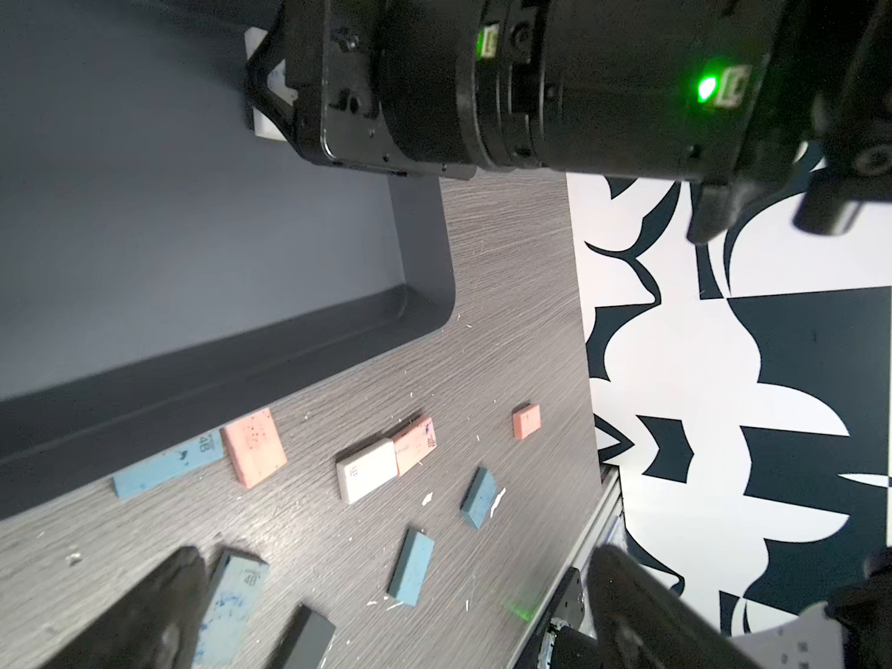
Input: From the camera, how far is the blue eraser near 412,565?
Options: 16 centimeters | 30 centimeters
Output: 30 centimeters
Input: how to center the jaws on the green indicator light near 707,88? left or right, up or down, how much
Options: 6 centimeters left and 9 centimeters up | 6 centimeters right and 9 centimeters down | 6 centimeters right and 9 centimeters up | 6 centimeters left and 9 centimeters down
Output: 6 centimeters right and 9 centimeters up
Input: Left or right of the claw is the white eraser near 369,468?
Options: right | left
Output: left
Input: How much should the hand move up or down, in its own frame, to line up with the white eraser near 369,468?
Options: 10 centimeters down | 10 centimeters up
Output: 10 centimeters down
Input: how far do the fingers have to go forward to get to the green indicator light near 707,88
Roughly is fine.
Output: 3 centimeters
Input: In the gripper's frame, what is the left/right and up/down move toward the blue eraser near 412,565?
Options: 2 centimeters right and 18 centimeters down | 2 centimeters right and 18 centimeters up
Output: 2 centimeters right and 18 centimeters down
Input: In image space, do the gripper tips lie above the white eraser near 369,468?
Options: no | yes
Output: no
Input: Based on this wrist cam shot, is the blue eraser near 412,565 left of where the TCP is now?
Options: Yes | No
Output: No
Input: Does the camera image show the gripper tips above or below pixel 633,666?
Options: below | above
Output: above
